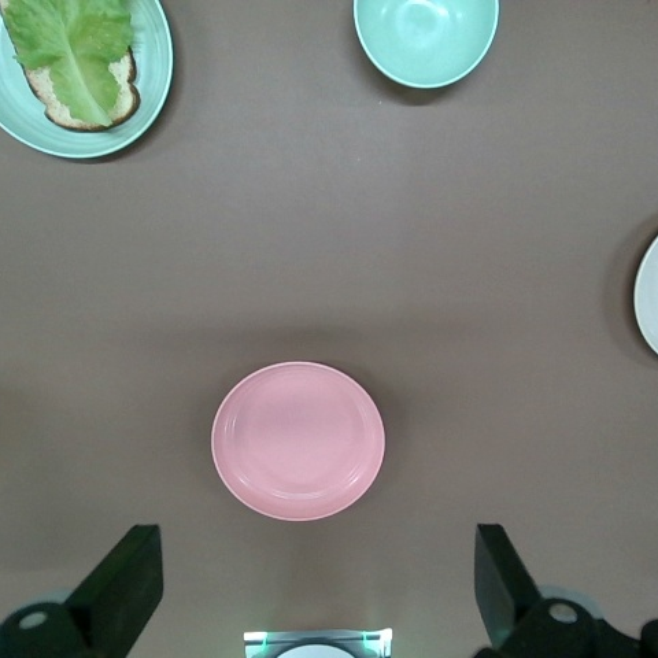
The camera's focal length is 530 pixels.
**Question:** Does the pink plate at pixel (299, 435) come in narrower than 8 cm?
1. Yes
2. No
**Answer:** 2. No

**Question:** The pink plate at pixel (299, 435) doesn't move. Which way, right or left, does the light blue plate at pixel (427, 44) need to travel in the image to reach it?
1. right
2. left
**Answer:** 2. left

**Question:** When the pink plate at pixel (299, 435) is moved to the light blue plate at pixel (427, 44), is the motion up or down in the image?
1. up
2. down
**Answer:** 1. up

